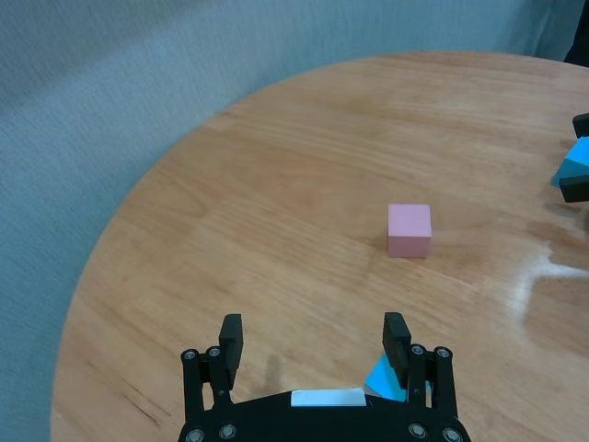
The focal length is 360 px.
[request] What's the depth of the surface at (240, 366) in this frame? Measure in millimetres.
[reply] Depth: 257 mm.
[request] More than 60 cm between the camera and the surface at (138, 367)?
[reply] no
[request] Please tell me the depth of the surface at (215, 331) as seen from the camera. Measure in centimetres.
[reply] I'd say 27.8 cm.
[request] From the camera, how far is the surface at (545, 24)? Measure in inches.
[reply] 43.6 in.
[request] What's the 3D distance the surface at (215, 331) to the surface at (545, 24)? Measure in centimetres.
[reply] About 137.6 cm.
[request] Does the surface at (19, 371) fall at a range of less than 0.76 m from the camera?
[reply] yes
